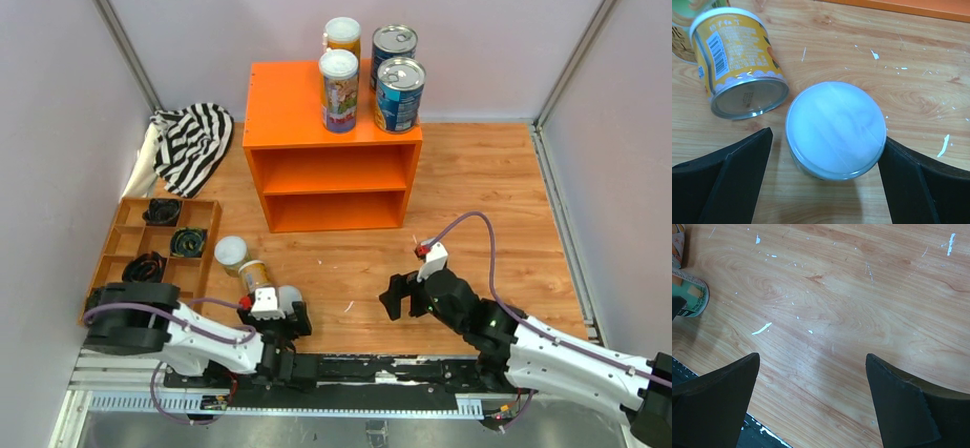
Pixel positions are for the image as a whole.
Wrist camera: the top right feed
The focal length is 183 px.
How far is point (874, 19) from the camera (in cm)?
26.4
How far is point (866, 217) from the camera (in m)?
0.17
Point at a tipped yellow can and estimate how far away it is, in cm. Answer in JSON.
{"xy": [742, 65], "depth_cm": 12.9}
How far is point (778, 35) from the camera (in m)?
0.23
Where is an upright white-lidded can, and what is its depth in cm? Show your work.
Position in the image: (836, 127)
Edges: (785, 130), (886, 130)
Span in the image = 886 - 785 = 101 px
Actual span ≈ 6.8 cm
Depth = focal length * actual span / span in the image = 183 * 6.8 / 101 = 12.3 cm
